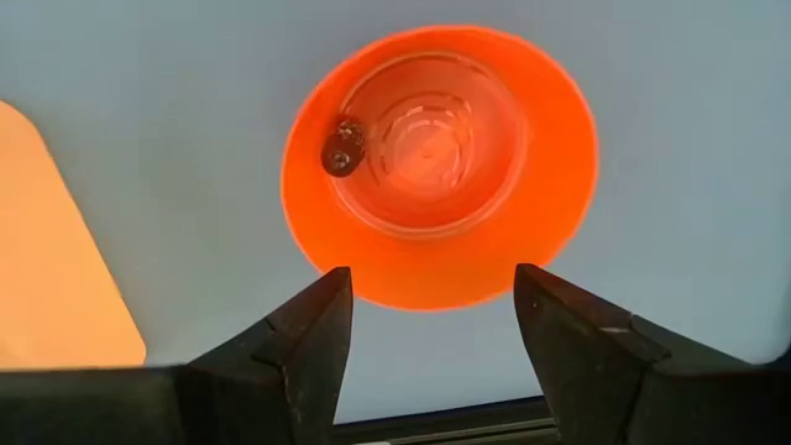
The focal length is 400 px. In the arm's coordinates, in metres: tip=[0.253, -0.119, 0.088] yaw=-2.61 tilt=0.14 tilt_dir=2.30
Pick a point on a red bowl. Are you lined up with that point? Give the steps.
Red bowl: at (439, 162)
Going straight down, the gripper lands at: (411, 168)
Offset right in the image ≈ 0.013 m
Offset up in the image ≈ 0.003 m
Image right, in the arm's axes = (cos(yaw), sin(yaw)) = (cos(-2.61), sin(-2.61)) = (-0.862, -0.507)
Image up, in the arm's axes = (-sin(yaw), cos(yaw)) = (0.507, -0.862)
Move = offset right · image right + offset up · image up = 0.013 · (-0.862, -0.507) + 0.003 · (0.507, -0.862) = (-0.010, -0.009) m
Goal = tip + move = (0.253, -0.119) + (-0.010, -0.009) = (0.243, -0.128) m
Distance to move = √((-0.010)² + (-0.009)²) = 0.013 m
Lined up (within 0.02 m)? 0.013 < 0.02, so yes
